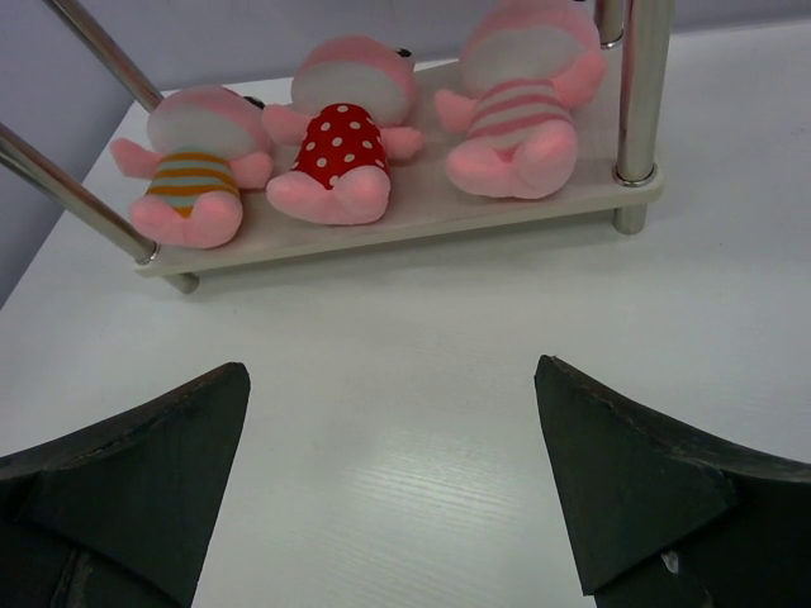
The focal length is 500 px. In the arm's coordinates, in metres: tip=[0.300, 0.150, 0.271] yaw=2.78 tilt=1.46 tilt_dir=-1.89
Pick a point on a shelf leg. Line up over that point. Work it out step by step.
Shelf leg: at (18, 155)
Where the gripper would land: (519, 519)
Error right in the image ≈ -0.316 m
Error up in the image ≈ 0.243 m
Image right, in the arm's axes = (cos(yaw), sin(yaw)) = (cos(2.78), sin(2.78)) = (-0.935, 0.354)
Image up, in the arm's axes = (-sin(yaw), cos(yaw)) = (-0.354, -0.935)
Move = error right × image right + error up × image up = -0.316 × (-0.935, 0.354) + 0.243 × (-0.354, -0.935) = (0.209, -0.339) m
Target = tip + move = (0.300, 0.150) + (0.209, -0.339) = (0.509, -0.189) m
Distance to move = √(0.209² + (-0.339)²) = 0.398 m
Lined up already (within 0.02 m)? 0.398 ≥ 0.02, so no
